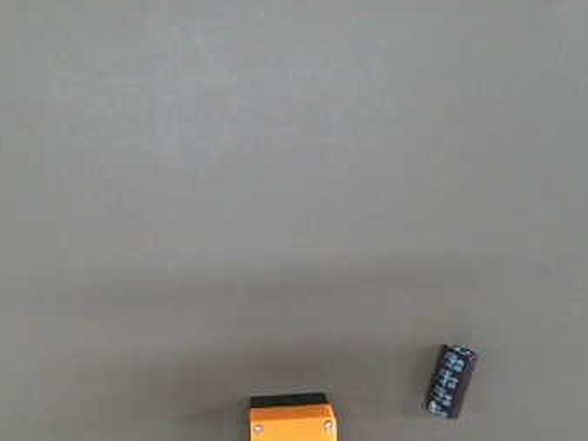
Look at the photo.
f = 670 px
If I'm looking through this camera, how far away is the surface at [535, 286]? Reply in plain English.
I'd estimate 62.2 cm.

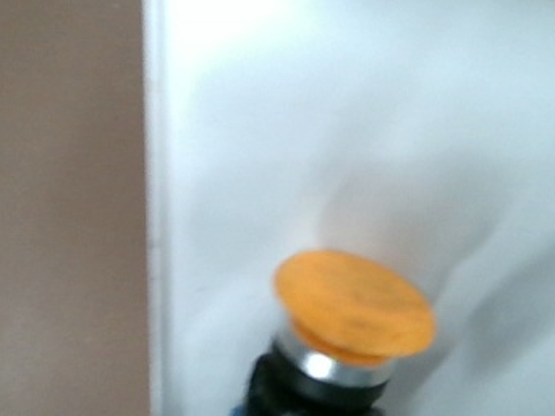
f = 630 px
If I'm looking through this camera, how far away is the surface at [227, 188]? Reply in plain English.
I'd estimate 16.5 cm.

